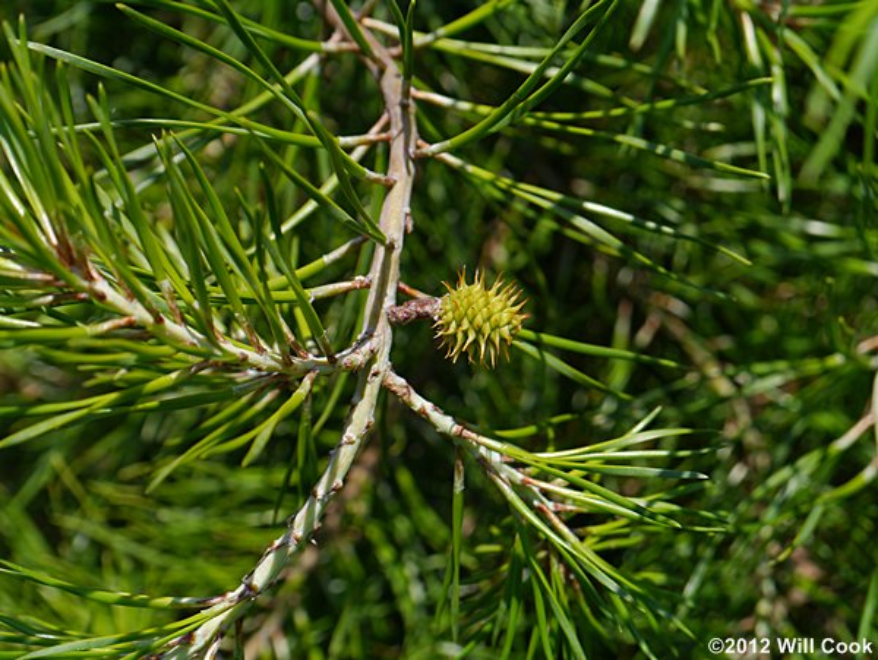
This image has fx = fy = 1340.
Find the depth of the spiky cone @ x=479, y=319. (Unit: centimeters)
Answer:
25.7 centimeters
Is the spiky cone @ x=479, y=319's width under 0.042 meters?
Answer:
Yes
